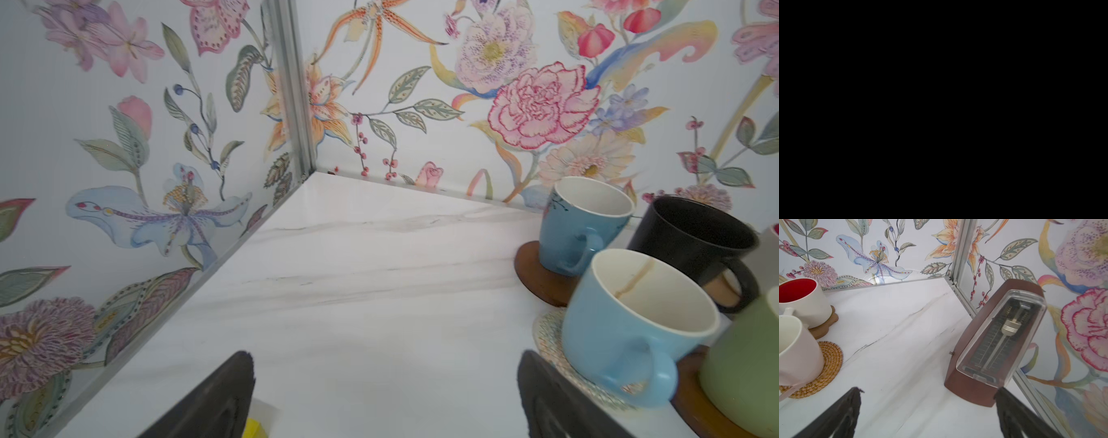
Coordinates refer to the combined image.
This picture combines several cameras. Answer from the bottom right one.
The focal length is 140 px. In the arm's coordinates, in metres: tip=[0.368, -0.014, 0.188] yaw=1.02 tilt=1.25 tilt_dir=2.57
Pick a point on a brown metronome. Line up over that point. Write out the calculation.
Brown metronome: pixel (996, 341)
Where the gripper would land: (921, 435)
Error right in the picture ≈ 0.090 m
Error up in the picture ≈ 0.075 m
Picture right, in the arm's axes = (cos(yaw), sin(yaw)) = (cos(1.02), sin(1.02)) = (0.523, 0.852)
Picture up, in the arm's axes = (-sin(yaw), cos(yaw)) = (-0.852, 0.523)
Move = error right × picture right + error up × picture up = 0.090 × (0.523, 0.852) + 0.075 × (-0.852, 0.523) = (-0.017, 0.116) m
New position = tip + move = (0.368, -0.014) + (-0.017, 0.116) = (0.351, 0.102) m
Distance to move = √((-0.017)² + 0.116²) = 0.117 m
Lined up to begin with (within 0.02 m)? 0.117 ≥ 0.02, so no
